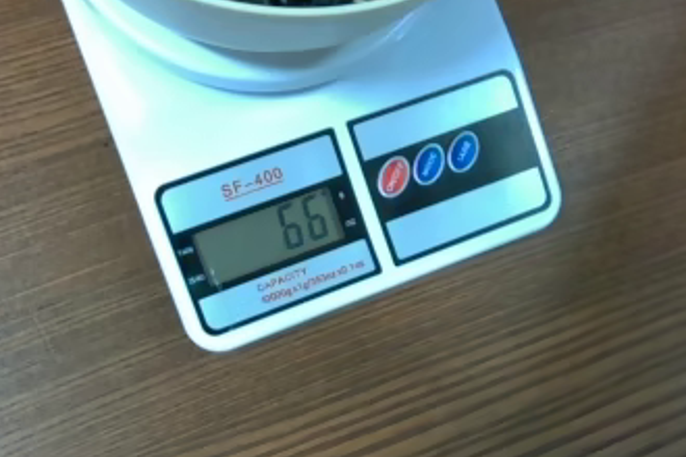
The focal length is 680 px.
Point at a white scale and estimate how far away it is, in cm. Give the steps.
Pixel: (337, 169)
Edge pixels: (117, 149), (497, 9)
Size in the image = √((497 - 117)² + (149 - 9)²) = 405 px
Actual size ≈ 15.0 cm
Distance = focal length × actual size / size in the image = 680 × 15.0 / 405 = 25.2 cm
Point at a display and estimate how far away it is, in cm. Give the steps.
Pixel: (292, 227)
Edge pixels: (201, 262), (335, 210)
Size in the image = √((335 - 201)² + (262 - 210)²) = 144 px
Actual size ≈ 5.1 cm
Distance = focal length × actual size / size in the image = 680 × 5.1 / 144 = 24.1 cm
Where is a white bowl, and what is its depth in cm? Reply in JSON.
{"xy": [314, 30], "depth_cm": 17.2}
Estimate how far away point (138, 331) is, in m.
0.25
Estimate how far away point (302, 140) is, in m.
0.24
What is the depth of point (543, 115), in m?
0.28
